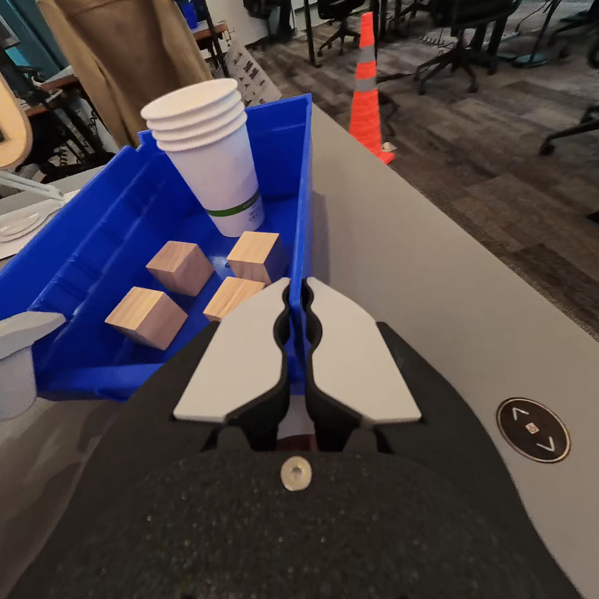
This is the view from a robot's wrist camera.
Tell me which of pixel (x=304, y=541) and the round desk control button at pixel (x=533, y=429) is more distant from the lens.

round desk control button at pixel (x=533, y=429)

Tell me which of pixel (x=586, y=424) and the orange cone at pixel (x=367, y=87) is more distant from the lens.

orange cone at pixel (x=367, y=87)

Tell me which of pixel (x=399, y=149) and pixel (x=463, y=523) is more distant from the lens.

pixel (x=399, y=149)

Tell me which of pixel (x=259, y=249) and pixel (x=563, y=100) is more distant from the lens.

pixel (x=563, y=100)

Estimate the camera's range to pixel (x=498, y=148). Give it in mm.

1539

